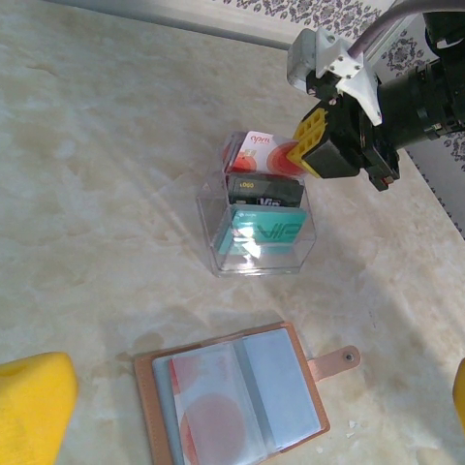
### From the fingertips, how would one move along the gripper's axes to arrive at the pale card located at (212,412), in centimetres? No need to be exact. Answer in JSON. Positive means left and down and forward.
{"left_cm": 4, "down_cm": 18, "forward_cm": 14}

